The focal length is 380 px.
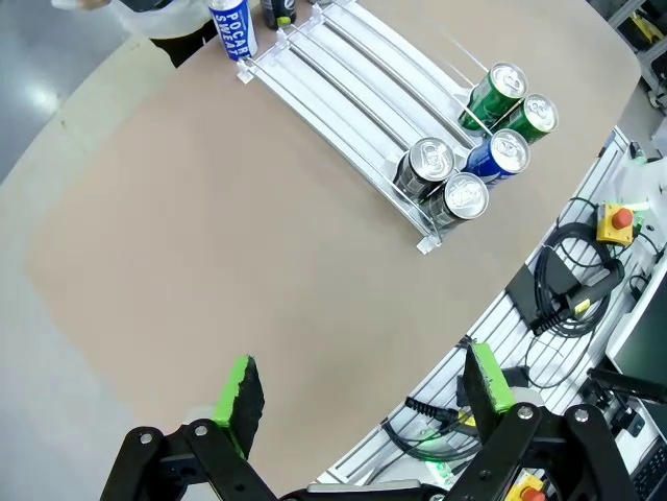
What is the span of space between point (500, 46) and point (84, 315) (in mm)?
811

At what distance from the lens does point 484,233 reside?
0.518m

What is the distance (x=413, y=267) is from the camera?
0.511m

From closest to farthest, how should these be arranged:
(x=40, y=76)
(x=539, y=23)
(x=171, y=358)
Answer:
(x=171, y=358), (x=539, y=23), (x=40, y=76)

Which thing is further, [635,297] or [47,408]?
[47,408]

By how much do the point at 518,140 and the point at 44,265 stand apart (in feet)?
2.313

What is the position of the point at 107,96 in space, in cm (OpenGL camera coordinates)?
(-102.5, 72.3, -140.3)

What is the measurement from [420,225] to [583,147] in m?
0.345

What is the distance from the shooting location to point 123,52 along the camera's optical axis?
1420 mm

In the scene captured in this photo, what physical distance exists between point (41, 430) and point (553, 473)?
6.172 feet

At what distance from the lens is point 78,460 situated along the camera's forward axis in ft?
3.906

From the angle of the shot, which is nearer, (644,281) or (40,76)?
(644,281)

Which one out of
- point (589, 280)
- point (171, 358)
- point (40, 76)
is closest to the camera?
point (171, 358)

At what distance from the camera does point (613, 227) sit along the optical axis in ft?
2.009

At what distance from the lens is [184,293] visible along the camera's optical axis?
0.496m

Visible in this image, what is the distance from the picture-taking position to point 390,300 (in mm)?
508

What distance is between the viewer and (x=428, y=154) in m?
0.393

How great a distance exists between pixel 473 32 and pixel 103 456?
179.4cm

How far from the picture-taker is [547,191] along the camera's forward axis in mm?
527

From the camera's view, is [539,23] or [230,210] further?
[539,23]

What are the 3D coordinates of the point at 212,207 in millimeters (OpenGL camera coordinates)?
(-168, 67, -504)

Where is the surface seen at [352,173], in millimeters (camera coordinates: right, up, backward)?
(28, 113, -514)

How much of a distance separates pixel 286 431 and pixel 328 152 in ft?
1.299
